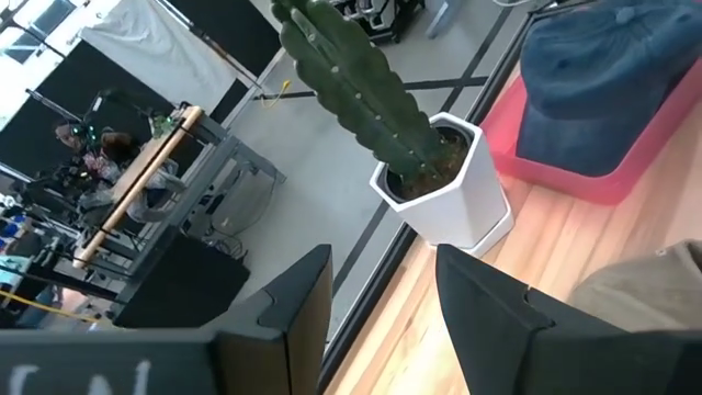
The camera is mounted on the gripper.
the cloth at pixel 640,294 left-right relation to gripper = right
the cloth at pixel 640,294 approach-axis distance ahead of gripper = 17 centimeters
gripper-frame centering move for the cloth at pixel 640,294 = right: 25 centimeters, down: 13 centimeters
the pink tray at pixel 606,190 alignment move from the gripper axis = right: 25 centimeters, down: 6 centimeters
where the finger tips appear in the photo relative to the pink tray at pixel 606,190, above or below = below
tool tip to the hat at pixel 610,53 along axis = 33 centimeters
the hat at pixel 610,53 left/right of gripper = right
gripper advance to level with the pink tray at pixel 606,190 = 25 centimeters
